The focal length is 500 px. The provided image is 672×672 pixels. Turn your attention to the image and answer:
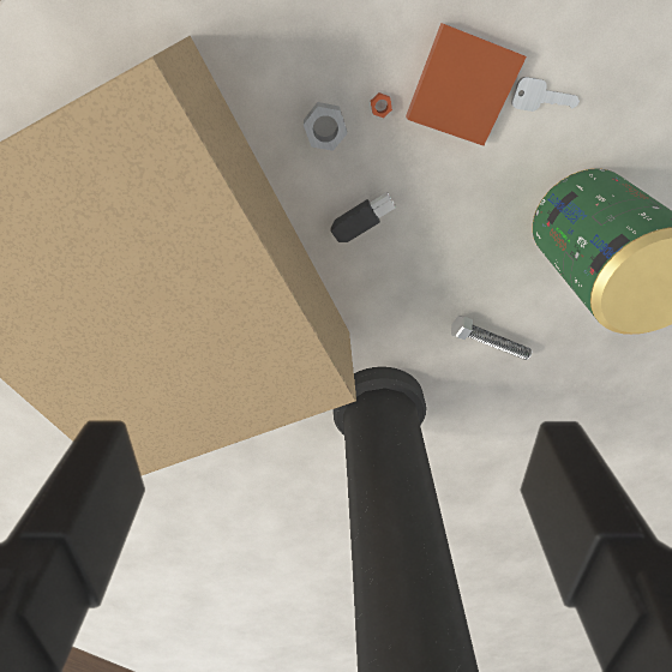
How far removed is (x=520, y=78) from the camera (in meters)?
0.328

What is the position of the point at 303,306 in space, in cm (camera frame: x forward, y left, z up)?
(32.6, 2.1, 1.9)

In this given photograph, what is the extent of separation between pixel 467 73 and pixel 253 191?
0.506 ft

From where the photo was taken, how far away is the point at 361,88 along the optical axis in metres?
0.328

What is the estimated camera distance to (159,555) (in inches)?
25.29

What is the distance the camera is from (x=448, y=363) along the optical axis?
1.543 feet

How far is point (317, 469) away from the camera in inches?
21.84

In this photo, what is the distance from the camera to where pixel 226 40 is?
0.309 meters

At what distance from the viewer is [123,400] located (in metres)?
0.362

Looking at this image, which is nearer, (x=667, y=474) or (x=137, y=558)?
(x=667, y=474)

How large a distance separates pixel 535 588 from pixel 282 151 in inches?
27.95

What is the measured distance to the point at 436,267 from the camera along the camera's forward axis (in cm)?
40.9

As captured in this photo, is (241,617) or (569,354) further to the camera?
(241,617)

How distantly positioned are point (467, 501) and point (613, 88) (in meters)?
0.451

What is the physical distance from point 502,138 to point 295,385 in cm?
22.7

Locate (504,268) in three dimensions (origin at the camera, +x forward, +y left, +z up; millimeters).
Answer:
(412, -139, 56)

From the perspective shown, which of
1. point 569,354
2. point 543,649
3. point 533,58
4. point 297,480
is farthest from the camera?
point 543,649

